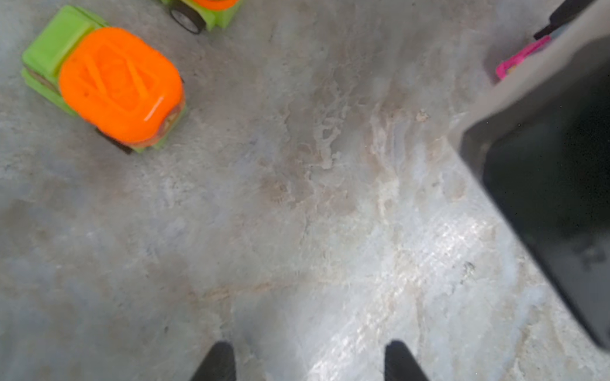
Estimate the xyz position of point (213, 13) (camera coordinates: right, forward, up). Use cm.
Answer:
(-3.2, 13.1, 5.8)

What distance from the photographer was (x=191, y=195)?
0.141 m

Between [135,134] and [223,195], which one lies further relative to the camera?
[223,195]

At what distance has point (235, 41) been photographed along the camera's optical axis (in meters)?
0.147

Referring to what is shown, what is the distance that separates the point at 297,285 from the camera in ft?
0.486

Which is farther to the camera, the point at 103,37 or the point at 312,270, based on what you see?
the point at 312,270

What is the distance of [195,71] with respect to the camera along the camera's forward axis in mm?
143

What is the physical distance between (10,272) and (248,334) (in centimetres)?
7.8

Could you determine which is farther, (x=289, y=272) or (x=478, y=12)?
(x=478, y=12)

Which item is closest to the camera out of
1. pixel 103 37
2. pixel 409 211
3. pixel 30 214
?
pixel 103 37

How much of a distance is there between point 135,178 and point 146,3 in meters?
0.061

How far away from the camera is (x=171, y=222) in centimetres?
13.9

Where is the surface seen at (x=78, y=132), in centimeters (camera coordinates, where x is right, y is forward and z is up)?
(-7.8, 13.4, 1.9)

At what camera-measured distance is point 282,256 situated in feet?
0.483

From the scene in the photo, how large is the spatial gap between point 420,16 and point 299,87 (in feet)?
0.211

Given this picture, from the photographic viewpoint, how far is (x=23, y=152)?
5.12 inches

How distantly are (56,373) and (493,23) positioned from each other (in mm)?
210

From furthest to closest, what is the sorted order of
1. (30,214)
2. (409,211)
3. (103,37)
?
(409,211), (30,214), (103,37)

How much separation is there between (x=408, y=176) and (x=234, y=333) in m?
0.085

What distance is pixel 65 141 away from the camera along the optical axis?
0.133m

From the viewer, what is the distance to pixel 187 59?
0.468 ft

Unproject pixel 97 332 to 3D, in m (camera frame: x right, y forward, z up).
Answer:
(-0.066, 0.133, -0.042)
